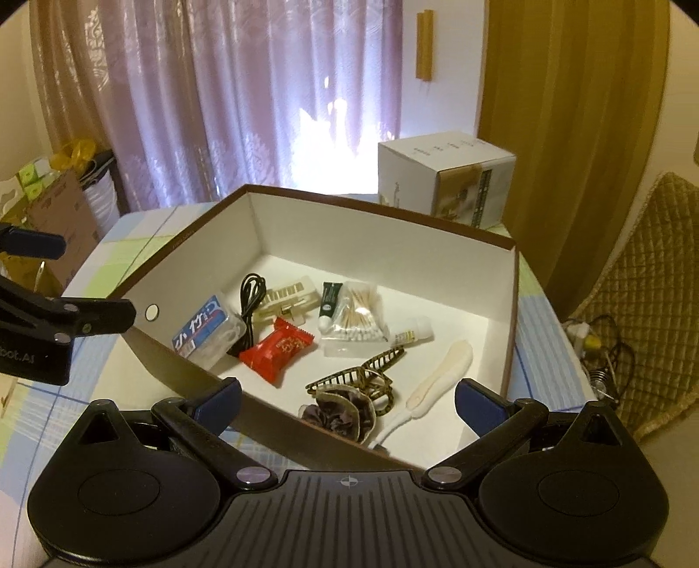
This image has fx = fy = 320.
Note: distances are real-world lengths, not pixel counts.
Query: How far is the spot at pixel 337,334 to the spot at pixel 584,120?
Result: 66.1cm
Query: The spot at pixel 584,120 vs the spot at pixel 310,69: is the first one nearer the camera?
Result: yes
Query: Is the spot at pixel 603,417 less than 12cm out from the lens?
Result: yes
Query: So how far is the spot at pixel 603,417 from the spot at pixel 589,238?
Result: 86.7cm
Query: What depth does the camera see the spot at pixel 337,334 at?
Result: 34.8cm
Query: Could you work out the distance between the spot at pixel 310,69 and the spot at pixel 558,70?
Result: 102.3cm
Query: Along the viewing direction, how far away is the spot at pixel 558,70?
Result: 39.5cm
